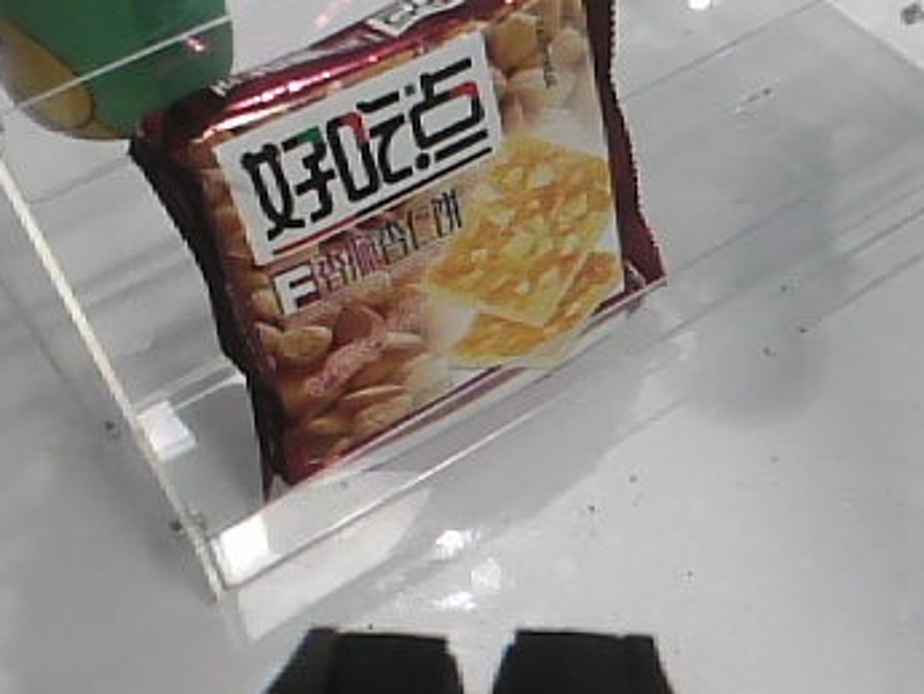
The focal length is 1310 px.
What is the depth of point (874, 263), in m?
0.47
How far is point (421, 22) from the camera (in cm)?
35.2
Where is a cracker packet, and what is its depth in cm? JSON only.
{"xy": [405, 202], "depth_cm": 36.0}
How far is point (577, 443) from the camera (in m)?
0.42
